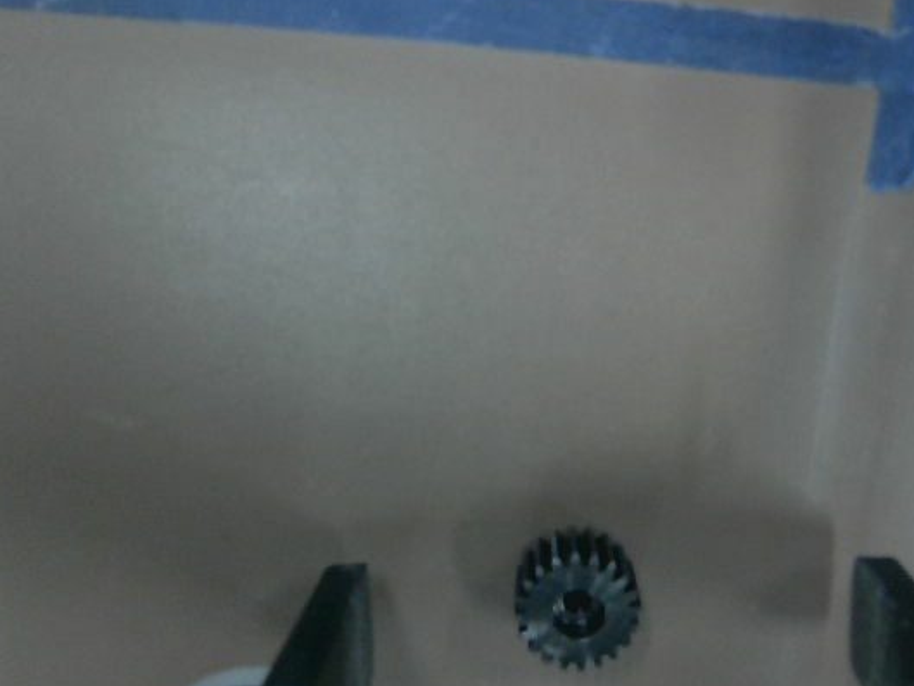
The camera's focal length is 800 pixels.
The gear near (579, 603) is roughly 2.1 cm across.
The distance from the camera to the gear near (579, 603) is 14.0 cm.
